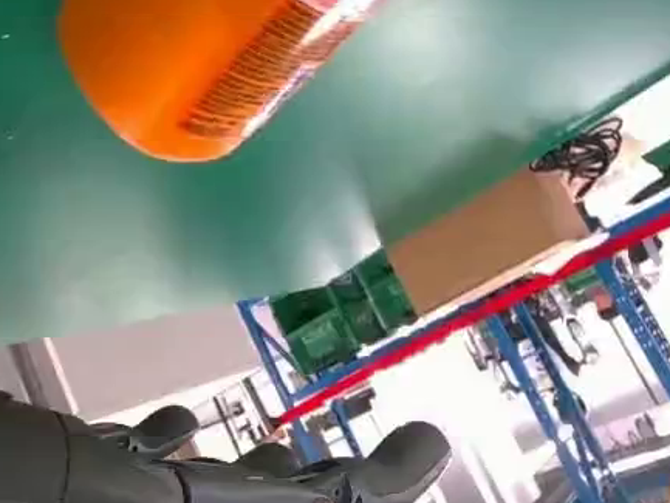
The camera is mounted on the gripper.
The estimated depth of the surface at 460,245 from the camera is 0.960 m.
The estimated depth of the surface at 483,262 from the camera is 0.947 m.
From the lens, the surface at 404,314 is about 3.319 m away.
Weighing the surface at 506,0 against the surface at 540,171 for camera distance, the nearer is the surface at 506,0.
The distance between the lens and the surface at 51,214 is 0.413 m.
